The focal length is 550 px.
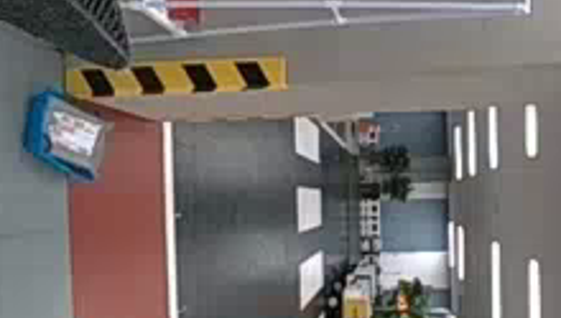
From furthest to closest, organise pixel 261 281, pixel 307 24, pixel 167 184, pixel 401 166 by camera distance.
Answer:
pixel 401 166, pixel 261 281, pixel 167 184, pixel 307 24

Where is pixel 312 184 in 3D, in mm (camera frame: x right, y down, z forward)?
(462, 363, 7697)

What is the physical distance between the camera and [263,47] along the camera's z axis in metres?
1.961

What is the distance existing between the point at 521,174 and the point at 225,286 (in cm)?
430.5

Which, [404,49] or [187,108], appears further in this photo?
[187,108]

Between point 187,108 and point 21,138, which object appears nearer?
point 21,138

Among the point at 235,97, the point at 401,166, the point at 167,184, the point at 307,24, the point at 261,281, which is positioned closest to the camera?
the point at 307,24

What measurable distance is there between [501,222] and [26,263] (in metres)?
7.270

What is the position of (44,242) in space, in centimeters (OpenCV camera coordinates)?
(-78.5, 28.8, 194.4)

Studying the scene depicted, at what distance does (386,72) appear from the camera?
187.5cm

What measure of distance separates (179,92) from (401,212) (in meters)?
10.997

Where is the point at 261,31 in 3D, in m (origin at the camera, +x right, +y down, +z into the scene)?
(-0.057, -0.431, 1.956)

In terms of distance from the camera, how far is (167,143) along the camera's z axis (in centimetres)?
299.9

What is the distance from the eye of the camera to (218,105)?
2.366 m

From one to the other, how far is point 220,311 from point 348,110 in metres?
1.830

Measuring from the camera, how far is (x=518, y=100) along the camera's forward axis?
2.321m

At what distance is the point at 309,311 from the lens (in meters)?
7.086

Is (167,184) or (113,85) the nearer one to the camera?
(113,85)

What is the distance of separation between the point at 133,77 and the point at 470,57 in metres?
1.175

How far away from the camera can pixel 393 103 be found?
2.389 m

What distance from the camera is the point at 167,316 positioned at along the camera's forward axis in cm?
285.1

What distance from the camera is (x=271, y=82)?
197.9 centimetres

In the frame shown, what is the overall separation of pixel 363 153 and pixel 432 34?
11.041m
